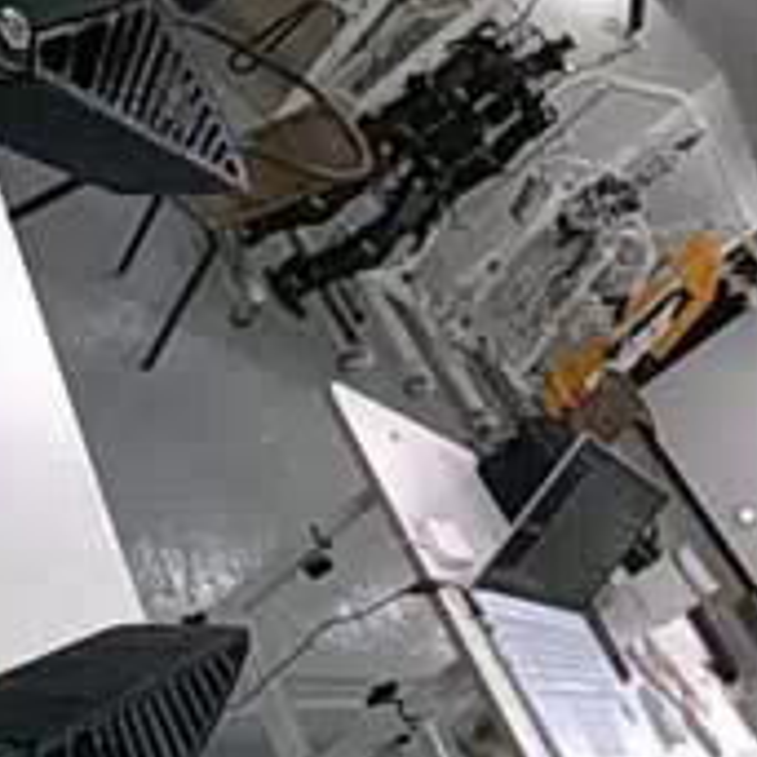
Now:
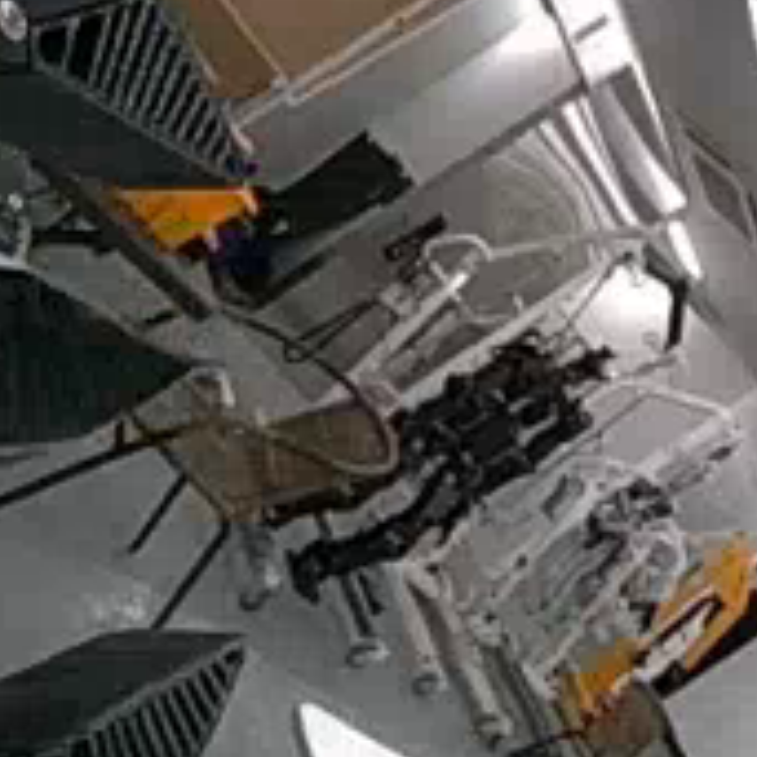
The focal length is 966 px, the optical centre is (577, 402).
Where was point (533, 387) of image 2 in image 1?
[495, 82]
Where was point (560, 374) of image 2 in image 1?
[520, 67]
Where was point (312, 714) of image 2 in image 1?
[339, 390]
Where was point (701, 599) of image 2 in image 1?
[669, 293]
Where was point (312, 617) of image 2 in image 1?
[300, 329]
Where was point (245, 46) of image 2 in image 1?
out of view
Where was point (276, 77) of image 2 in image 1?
out of view
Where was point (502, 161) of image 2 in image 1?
out of view
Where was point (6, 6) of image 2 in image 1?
on the gripper
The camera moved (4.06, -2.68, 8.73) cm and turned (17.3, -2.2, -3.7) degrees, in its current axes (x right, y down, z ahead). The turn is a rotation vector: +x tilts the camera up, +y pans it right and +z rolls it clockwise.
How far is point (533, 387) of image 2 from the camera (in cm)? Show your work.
In image 1: (495, 82)
Lens distortion: small
Corrected for the turn = (495, 82) rotated by (-17.3, 2.2, 3.7) degrees = (546, 382)
Shift in x = 546 - 533 = 13 px
Pixels from centre = 546 - 577 = -31 px
Depth = (focal length * move right - pixels from centre * move ahead) / shift = (966 * 4.06 - (-31) * 8.73) / 13 = (3921.96 - (-270.63)) / 13 = 4192.59 / 13 = 322.5 cm
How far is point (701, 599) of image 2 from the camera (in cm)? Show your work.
In image 1: (669, 293)
Lens distortion: small
Corrected for the turn = (669, 293) rotated by (-17.3, 2.2, 3.7) degrees = (706, 595)
Shift in x = 706 - 701 = 5 px, too small to triangulate
Depth: about 625.6 cm
